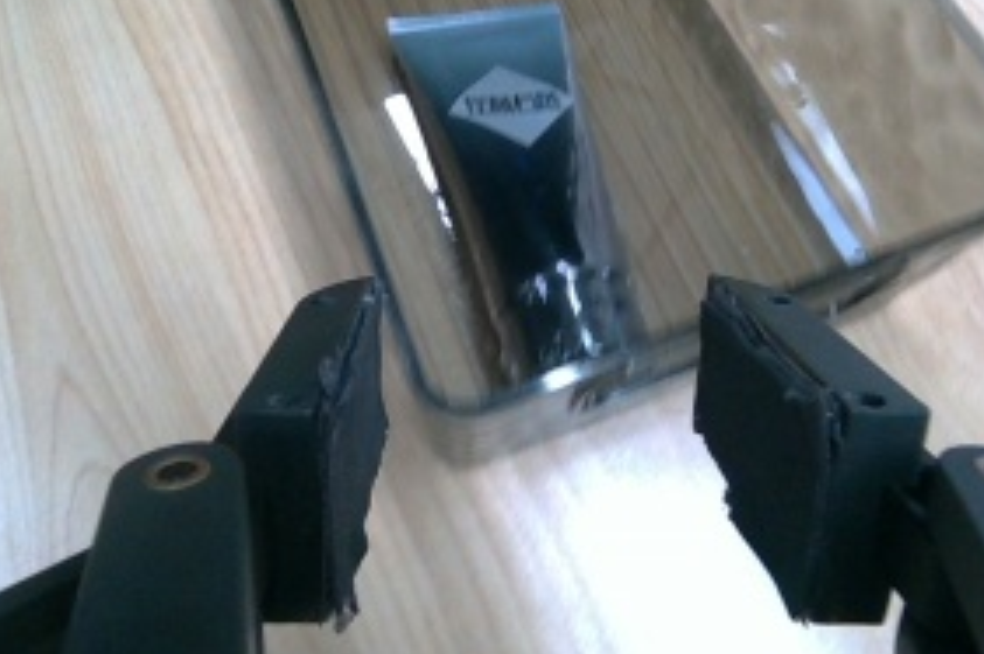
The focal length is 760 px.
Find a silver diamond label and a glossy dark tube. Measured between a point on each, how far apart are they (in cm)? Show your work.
Silver diamond label: at (509, 103), depth ≈ 23.3 cm
Glossy dark tube: at (484, 57), depth ≈ 24.6 cm
Difference across the image ≈ 2.0 cm
Depth difference = 24.6 − 23.3 = 1.3 cm
Straight-line distance = √(difference across the image² + depth difference²) = √(2.0² + 1.3²) = 2.4 cm
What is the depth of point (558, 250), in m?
0.210
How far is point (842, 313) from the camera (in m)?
0.222
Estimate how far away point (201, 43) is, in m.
0.272
